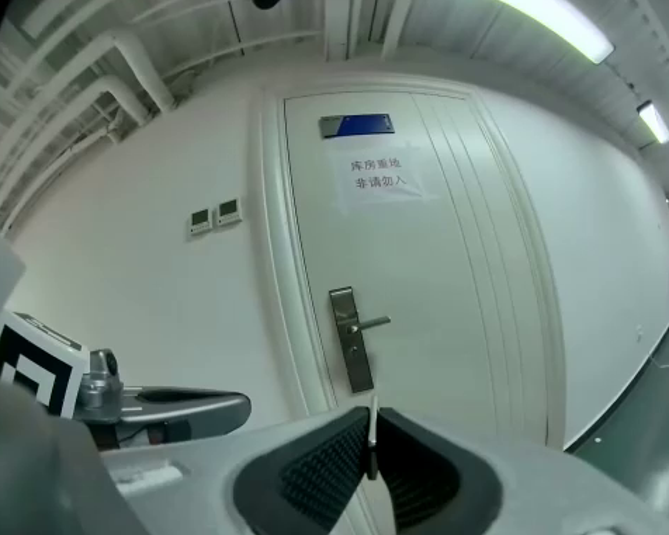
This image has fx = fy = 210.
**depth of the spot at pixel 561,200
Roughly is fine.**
Approximately 0.69 m.

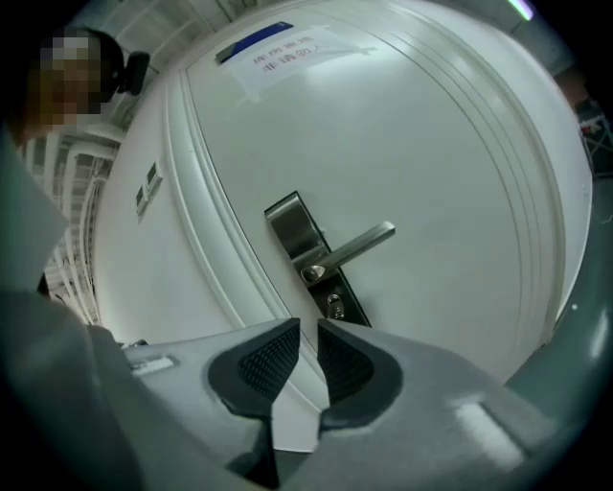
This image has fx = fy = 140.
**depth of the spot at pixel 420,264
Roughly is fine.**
Approximately 0.21 m.

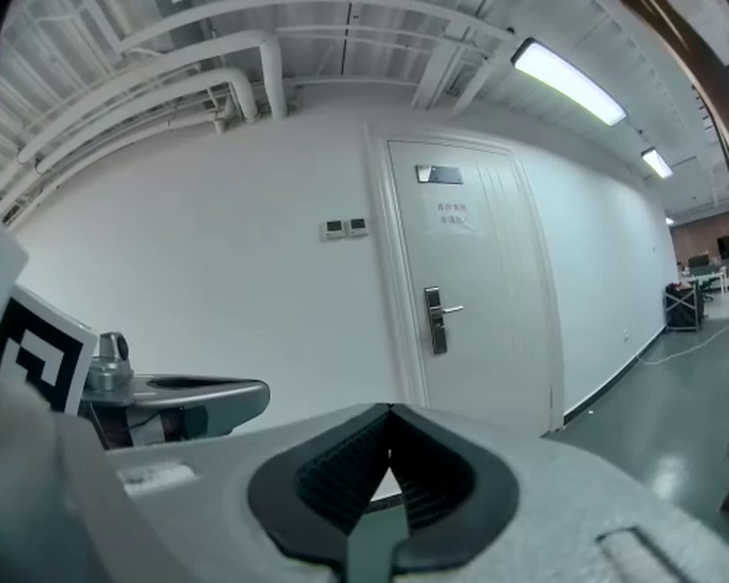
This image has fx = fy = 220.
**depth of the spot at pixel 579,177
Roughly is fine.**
Approximately 1.27 m.

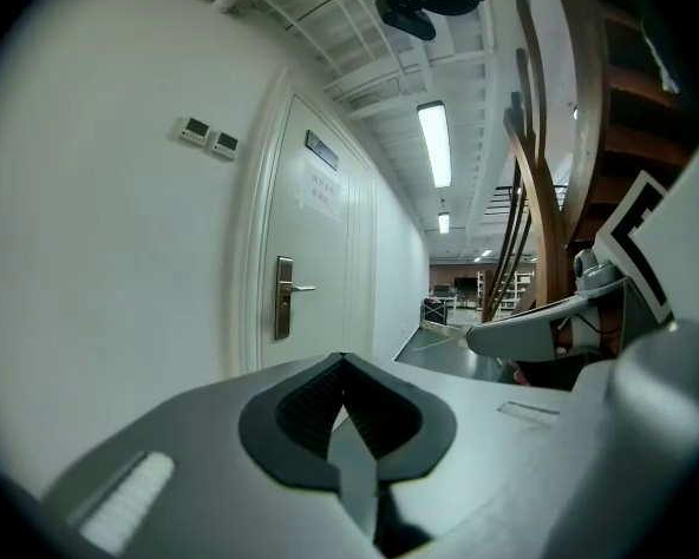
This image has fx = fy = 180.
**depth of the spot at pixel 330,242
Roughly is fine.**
Approximately 0.91 m.

